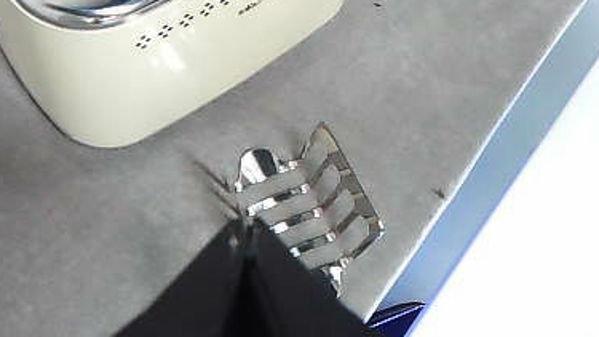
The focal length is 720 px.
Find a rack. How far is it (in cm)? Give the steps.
Location: (309, 206)
Opposite edges: (263, 147), (347, 265)
Span in the image = √((347 - 263)² + (265 - 147)²) = 145 px
Real span ≈ 10.0 cm
Depth = focal length · real span / span in the image = 720 · 10.0 / 145 = 49.7 cm
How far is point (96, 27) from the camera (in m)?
0.349
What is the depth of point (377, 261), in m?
0.490
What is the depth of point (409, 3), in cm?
58.8
